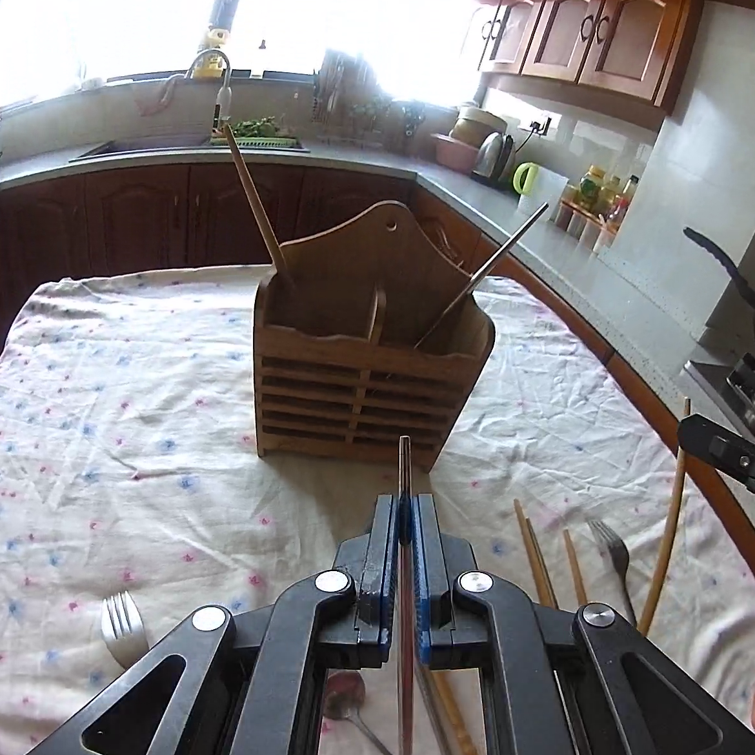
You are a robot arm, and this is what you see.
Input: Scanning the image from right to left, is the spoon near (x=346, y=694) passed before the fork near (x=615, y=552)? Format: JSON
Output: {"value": "no"}
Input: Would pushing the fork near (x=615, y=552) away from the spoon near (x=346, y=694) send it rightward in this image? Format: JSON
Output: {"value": "yes"}
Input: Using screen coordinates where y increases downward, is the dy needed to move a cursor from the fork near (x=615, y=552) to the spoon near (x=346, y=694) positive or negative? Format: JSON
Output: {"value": "positive"}
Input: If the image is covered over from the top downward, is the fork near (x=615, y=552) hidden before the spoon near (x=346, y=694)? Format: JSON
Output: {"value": "yes"}
